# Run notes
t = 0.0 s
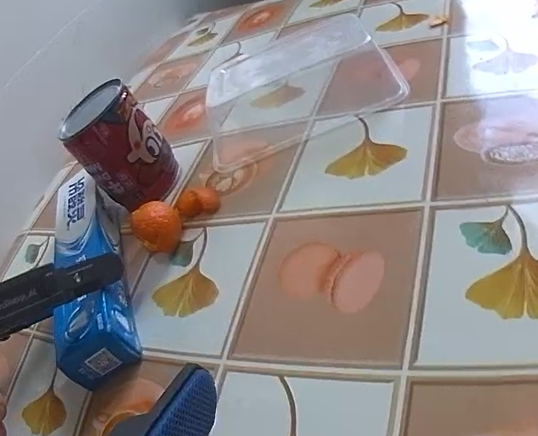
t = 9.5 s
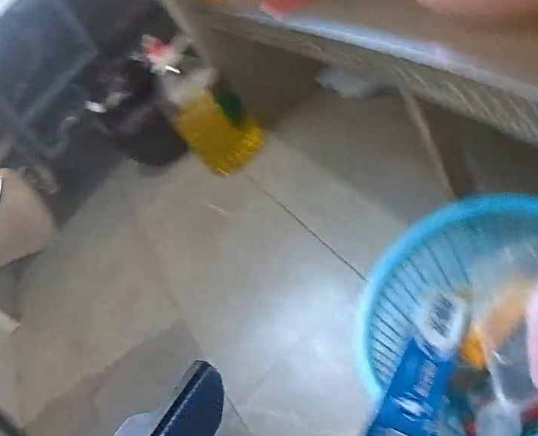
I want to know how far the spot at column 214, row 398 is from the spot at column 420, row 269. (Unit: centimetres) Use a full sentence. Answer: The real-world distance between the spot at column 214, row 398 and the spot at column 420, row 269 is approximately 40.2 centimetres.
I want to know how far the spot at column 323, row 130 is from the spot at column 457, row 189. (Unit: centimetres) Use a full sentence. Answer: From the spot at column 323, row 130 to the spot at column 457, row 189 it is 46.6 centimetres.
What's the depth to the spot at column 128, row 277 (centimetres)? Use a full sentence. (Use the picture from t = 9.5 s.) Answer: The camera is separated from the spot at column 128, row 277 by 109.3 centimetres.
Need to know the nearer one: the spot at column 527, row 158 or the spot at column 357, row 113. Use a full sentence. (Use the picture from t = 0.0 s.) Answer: Between the spot at column 527, row 158 and the spot at column 357, row 113, the one closer to the camera is the spot at column 527, row 158.
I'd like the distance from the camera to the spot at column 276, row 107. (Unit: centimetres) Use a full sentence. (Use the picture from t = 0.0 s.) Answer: The distance between the lens and the spot at column 276, row 107 is 37.9 centimetres.
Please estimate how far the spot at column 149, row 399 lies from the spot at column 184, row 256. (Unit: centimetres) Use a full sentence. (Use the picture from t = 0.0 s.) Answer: The vector from the spot at column 149, row 399 to the spot at column 184, row 256 has a length of 9.8 centimetres.
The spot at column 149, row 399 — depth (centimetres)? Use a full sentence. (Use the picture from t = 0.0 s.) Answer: The distance between the lens and the spot at column 149, row 399 is 23.9 centimetres.
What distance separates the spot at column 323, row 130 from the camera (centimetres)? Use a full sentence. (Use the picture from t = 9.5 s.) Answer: The distance between the lens and the spot at column 323, row 130 is 103.0 centimetres.
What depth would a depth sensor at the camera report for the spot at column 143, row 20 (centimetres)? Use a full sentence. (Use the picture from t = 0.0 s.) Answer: The spot at column 143, row 20 has a depth from the camera of 69.6 centimetres.
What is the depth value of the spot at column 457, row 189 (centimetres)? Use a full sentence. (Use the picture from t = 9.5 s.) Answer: The estimated depth of the spot at column 457, row 189 from the camera is 61.6 centimetres.
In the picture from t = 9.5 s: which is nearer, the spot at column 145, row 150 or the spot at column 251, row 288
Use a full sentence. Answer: Of the spot at column 145, row 150 and the spot at column 251, row 288, the lower depth value goes to the spot at column 251, row 288.
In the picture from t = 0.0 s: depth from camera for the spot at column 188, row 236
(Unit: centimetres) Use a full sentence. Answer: Looking through the camera, the spot at column 188, row 236 is about 31.4 centimetres away.
